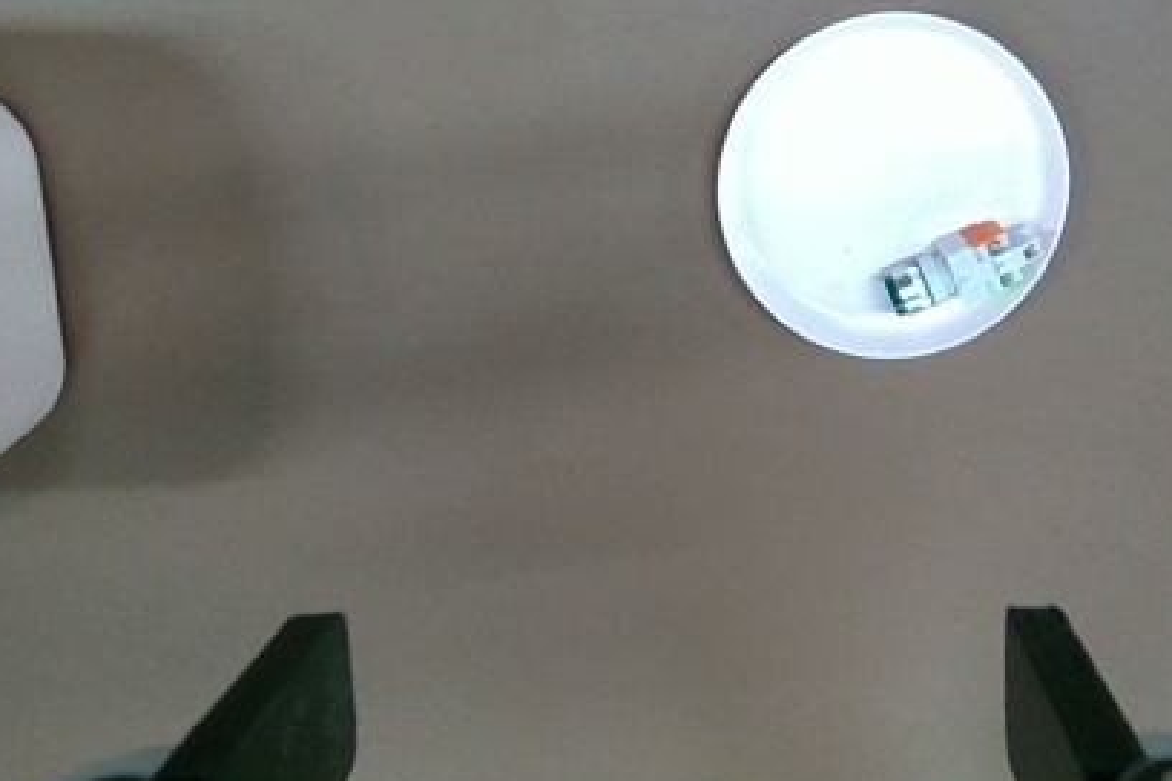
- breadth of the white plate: 7.3in
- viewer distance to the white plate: 23.2in
